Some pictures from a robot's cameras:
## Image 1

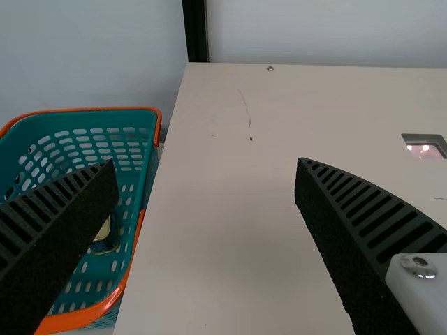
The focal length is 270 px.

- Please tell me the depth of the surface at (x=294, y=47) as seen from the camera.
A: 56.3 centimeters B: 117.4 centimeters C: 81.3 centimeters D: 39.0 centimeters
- A
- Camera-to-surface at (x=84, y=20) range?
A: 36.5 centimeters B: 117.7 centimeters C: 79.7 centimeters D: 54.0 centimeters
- D
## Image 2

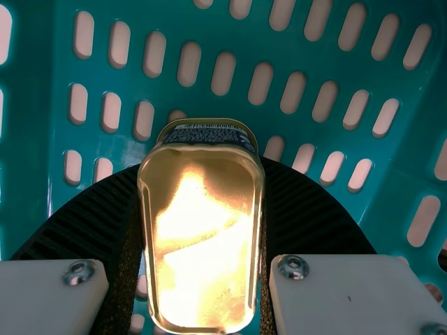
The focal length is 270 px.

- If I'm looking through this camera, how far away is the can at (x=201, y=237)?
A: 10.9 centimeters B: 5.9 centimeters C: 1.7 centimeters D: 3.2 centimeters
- A
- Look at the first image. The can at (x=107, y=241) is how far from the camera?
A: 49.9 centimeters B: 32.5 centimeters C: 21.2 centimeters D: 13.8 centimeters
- A
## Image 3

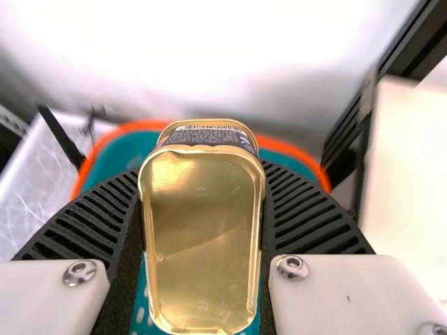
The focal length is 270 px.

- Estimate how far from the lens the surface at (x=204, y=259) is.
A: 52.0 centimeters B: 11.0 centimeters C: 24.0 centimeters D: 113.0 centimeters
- B
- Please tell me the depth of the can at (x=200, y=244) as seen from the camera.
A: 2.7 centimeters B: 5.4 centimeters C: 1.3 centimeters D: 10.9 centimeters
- D
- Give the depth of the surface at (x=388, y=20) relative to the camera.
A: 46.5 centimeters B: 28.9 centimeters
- B
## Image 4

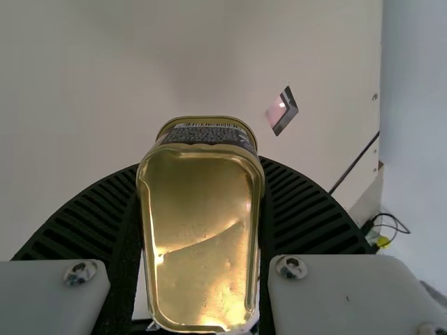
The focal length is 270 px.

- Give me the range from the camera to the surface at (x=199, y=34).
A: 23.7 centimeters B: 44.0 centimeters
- A
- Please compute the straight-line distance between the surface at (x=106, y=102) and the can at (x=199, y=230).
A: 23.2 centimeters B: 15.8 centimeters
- B
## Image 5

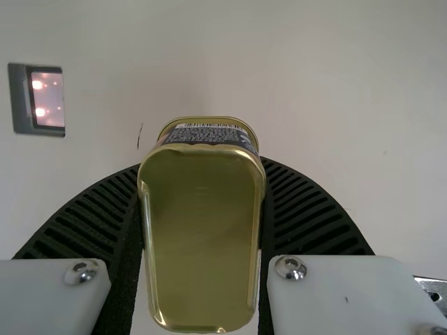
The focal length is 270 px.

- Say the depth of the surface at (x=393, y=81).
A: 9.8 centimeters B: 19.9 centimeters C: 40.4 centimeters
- B
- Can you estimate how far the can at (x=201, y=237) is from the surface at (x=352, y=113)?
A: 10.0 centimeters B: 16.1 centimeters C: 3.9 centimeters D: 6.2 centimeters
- B
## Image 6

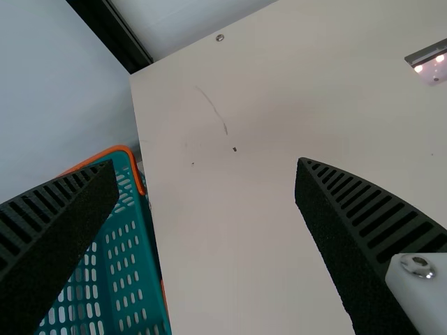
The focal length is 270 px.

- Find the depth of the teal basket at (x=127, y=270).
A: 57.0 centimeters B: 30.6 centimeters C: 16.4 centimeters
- A
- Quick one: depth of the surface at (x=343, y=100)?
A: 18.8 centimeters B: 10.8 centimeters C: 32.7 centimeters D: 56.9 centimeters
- C
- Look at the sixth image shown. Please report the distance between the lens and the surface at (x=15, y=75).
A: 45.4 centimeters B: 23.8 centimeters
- A
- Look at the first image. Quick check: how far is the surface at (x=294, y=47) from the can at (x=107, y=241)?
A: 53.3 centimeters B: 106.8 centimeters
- A
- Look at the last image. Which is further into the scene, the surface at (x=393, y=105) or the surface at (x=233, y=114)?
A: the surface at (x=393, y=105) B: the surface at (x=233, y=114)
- B
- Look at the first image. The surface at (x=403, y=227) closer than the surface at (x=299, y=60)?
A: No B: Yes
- B
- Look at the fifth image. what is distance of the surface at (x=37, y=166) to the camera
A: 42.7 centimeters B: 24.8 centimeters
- B
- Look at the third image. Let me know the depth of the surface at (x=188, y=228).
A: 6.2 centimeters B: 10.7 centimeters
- B
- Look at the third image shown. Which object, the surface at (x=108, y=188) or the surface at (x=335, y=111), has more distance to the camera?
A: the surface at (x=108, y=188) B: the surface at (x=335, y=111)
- B
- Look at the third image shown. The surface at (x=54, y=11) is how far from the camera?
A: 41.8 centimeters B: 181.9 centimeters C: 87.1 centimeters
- A
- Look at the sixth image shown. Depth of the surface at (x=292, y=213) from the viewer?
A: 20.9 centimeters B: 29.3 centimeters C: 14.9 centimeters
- B
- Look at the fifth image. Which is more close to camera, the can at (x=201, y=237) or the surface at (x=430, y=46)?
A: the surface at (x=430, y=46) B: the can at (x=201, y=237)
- B
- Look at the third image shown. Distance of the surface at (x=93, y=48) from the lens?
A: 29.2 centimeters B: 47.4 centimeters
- B
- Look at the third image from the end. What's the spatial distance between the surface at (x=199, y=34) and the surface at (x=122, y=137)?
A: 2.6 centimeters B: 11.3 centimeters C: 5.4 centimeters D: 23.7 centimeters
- B
